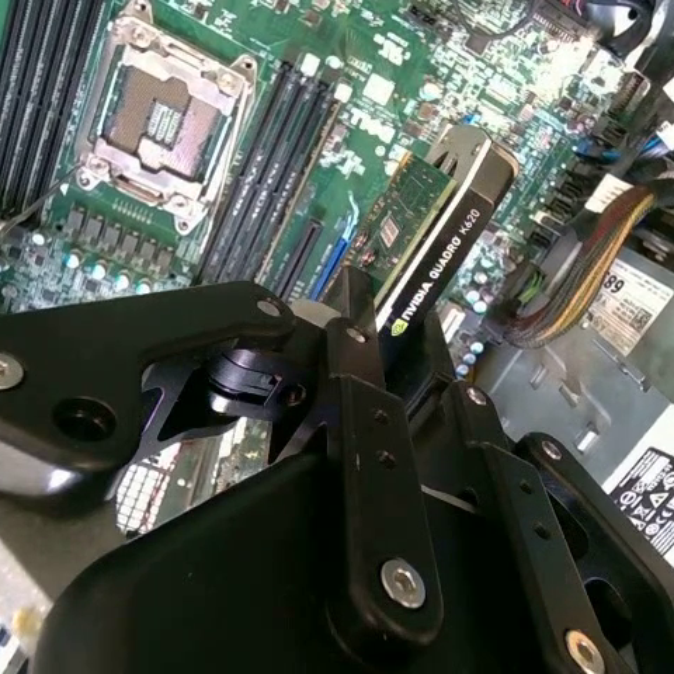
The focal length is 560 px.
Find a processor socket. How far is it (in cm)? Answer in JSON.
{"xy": [167, 115], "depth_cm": 29.1}
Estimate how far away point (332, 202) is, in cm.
32.0
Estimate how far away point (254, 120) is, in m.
0.296
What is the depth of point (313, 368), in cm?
11.3
